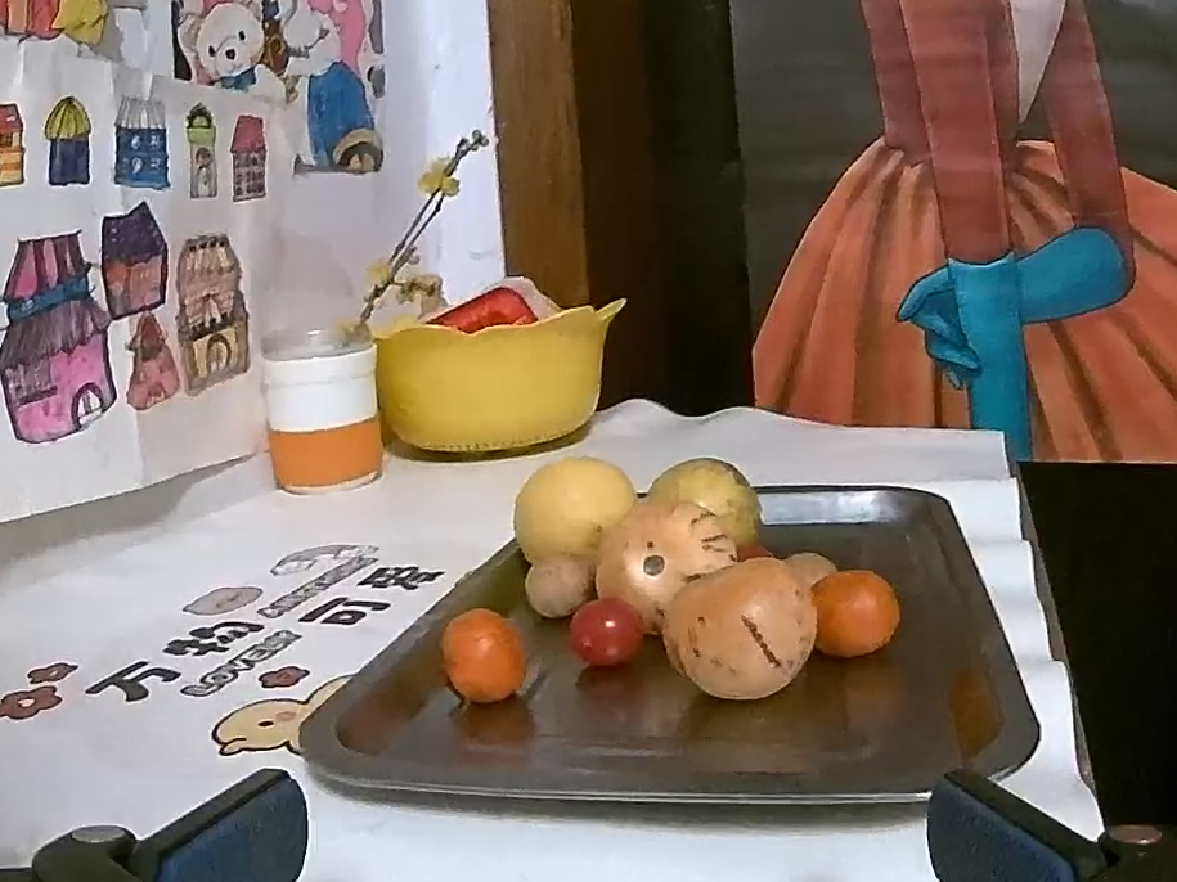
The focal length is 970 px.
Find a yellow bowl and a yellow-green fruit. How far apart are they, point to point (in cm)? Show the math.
Yellow bowl: pixel (494, 388), depth: about 65.7 cm
Yellow-green fruit: pixel (702, 481), depth: about 38.1 cm
Gap in the image plane: about 14.4 cm
Depth gap = 65.7 - 38.1 = 27.6 cm
Straight-line distance = sqrt(gap in the image plane^2 + depth gap^2) = sqrt(14.4^2 + 27.6^2) = 31.1 cm
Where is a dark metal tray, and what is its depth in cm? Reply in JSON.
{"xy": [866, 730], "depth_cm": 26.3}
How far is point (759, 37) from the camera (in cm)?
90.0
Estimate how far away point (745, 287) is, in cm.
98.7
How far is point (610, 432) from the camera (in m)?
0.75
